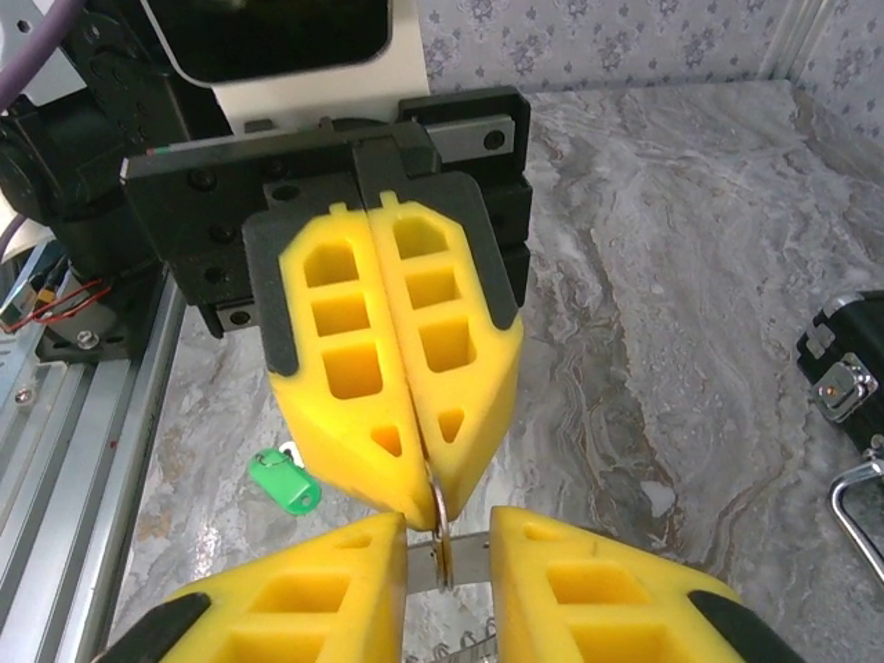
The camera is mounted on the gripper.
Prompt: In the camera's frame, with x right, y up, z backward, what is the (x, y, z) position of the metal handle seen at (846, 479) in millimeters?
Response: (223, -82, -296)

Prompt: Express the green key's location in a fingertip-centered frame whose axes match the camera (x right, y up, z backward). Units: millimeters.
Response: (-90, -50, -211)

